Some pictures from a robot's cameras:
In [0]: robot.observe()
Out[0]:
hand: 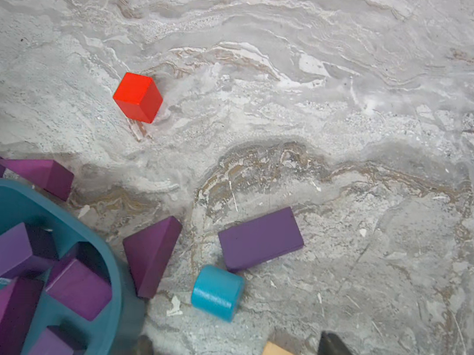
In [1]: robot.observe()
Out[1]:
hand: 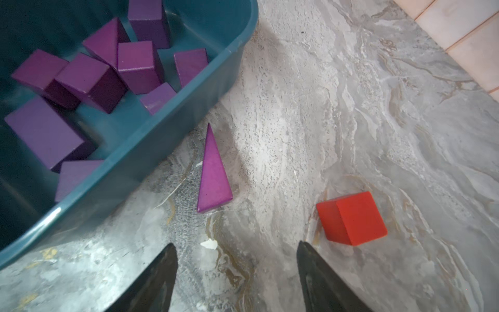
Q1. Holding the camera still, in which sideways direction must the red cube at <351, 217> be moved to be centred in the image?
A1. left

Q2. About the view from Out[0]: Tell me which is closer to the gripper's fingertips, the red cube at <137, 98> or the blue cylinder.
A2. blue cylinder

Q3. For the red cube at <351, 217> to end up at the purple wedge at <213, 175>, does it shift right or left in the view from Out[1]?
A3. left

